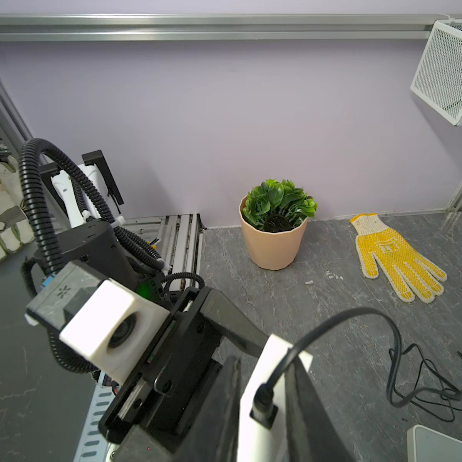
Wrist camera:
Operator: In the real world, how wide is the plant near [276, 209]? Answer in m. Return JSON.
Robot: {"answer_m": 0.117}
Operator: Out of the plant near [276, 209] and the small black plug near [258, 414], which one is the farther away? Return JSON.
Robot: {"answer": "plant"}
